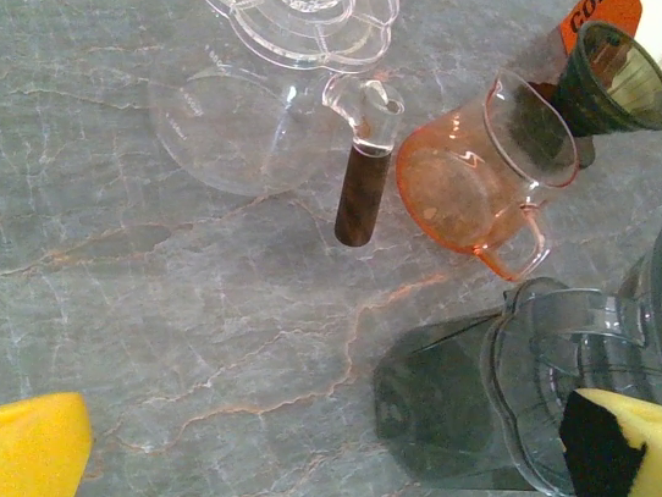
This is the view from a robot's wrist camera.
[request] In this picture, how far from the camera is the point at x=323, y=332, in centimeters?
[reply] 28.1 centimeters
[request] How far away does the point at x=363, y=209 sit from the point where this was shot, in centimeters?
[reply] 25.3 centimeters
[request] Which one is less deep in the scene, the point at x=56, y=465 or the point at x=154, y=45?
[reply] the point at x=56, y=465
[request] Taking depth into account, what's the distance between the point at x=323, y=332 and the point at x=363, y=209, in centimeters?
[reply] 7.8 centimeters
[request] Report the depth value at the point at x=647, y=88. (Unit: centimeters)
[reply] 41.3 centimeters
[request] Camera-to-point at x=56, y=272 range, in centimeters?
[reply] 23.2 centimeters
[request] How far away from the viewer does the point at x=307, y=126 sit, in centimeters?
[reply] 33.4 centimeters
[request] how far the point at x=56, y=465 from the point at x=56, y=272
(Unit: centimeters)
[reply] 17.3 centimeters
